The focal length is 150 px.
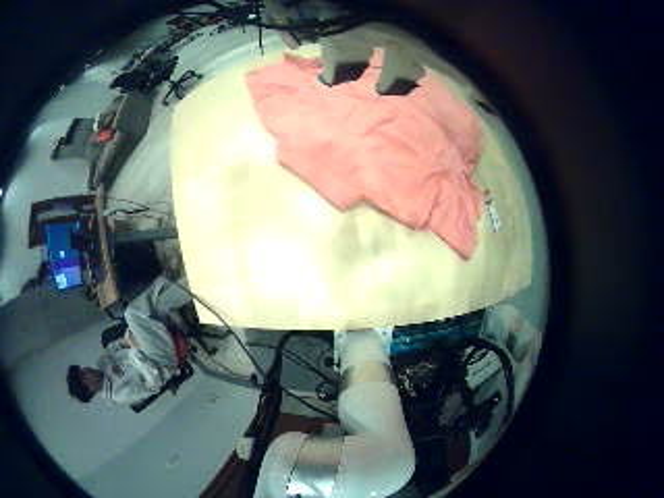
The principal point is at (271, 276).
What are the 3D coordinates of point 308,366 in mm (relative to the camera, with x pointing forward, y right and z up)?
(405, 106, -263)

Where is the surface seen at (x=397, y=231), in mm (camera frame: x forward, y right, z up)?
(209, 211, 75)

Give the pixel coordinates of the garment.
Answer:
(384, 135)

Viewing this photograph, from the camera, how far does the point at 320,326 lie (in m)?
0.301

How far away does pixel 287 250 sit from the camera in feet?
0.948

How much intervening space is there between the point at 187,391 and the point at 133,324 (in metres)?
1.310

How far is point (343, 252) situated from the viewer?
0.253 m

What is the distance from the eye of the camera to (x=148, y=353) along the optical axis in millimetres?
722

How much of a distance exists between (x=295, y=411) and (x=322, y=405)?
0.386 metres

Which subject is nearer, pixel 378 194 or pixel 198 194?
pixel 378 194

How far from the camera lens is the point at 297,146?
0.716 feet

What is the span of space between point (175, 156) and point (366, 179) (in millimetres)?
497

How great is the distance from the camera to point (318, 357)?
1.561 ft

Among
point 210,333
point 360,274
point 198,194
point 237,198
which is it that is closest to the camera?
point 360,274

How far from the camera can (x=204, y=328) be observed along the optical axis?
60.98 inches

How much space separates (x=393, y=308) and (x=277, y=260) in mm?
242

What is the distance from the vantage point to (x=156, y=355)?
76.1 centimetres

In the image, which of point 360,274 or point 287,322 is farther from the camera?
point 287,322
